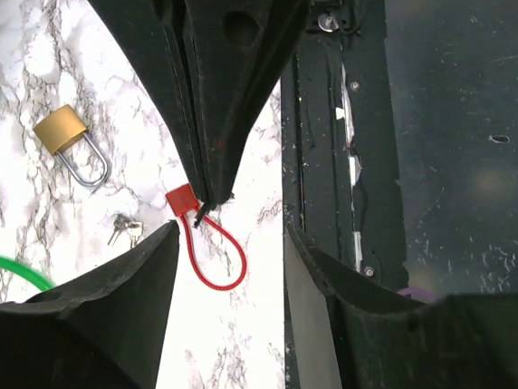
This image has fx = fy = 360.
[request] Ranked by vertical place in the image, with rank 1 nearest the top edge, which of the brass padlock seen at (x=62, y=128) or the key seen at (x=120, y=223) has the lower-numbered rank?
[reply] the brass padlock
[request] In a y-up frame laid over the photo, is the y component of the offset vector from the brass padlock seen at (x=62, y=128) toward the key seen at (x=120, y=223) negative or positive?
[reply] negative
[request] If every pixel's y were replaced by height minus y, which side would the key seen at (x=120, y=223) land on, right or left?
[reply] left
